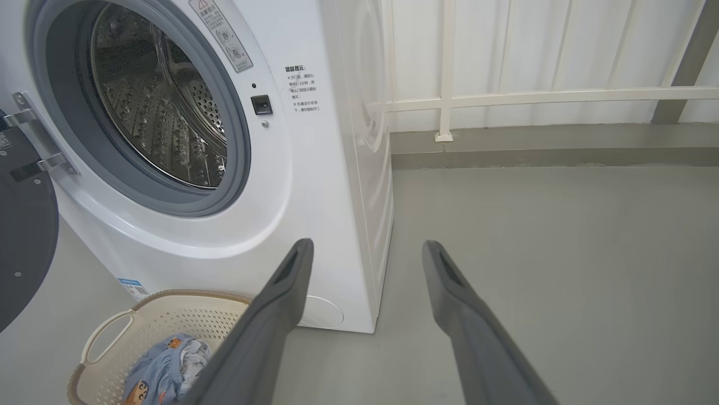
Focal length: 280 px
Range to point (169, 215)? No need to be exact.
48 cm

How far away from the viewer does point (465, 349) sit? No need to be exact.
7 cm

If I drew a straight line from point (561, 61) to point (355, 198), how long would it be? No need to be exact.
102 cm

